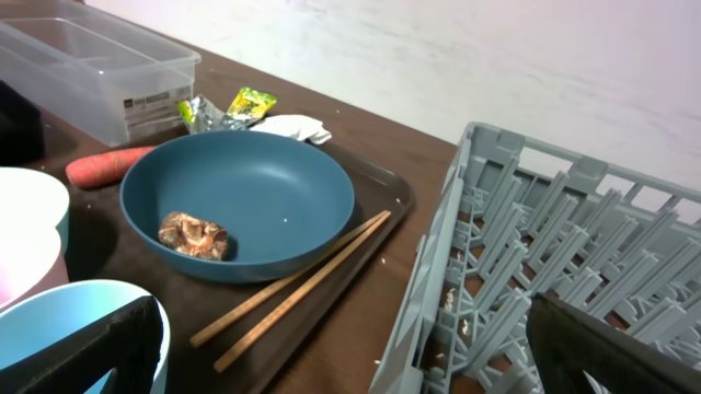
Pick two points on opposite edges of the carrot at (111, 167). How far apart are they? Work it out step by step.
True size: about 2.9 cm
Edge pixels: (108, 152), (115, 181)
Size in pixels = sqrt((115 - 108)^2 + (181 - 152)^2) = 30 px
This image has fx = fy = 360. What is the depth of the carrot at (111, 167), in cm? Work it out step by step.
Depth = focal length * true size / size in pixels = 360 * 2.9 / 30 = 34.8 cm
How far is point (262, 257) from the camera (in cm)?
31.7
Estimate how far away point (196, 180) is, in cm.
37.1
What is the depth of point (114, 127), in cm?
39.1
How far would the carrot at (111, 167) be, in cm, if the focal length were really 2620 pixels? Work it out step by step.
Depth = focal length * true size / size in pixels = 2620 * 2.9 / 30 = 253.3 cm
